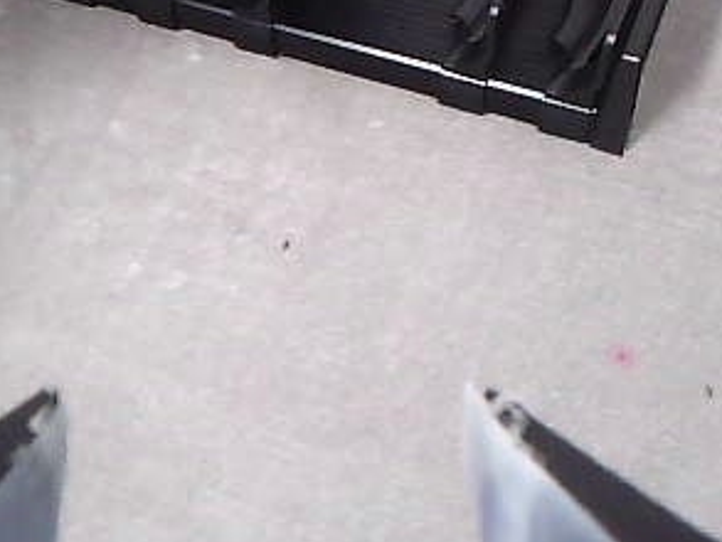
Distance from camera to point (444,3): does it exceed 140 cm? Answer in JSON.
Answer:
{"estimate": false}
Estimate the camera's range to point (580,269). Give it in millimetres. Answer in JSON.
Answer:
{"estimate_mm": 505}
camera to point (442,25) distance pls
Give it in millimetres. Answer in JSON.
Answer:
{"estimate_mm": 553}
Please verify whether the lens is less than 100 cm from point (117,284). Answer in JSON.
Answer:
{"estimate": true}
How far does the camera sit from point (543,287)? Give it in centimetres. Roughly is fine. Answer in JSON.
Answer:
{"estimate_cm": 50}
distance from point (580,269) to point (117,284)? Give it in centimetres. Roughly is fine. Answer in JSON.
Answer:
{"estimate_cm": 22}
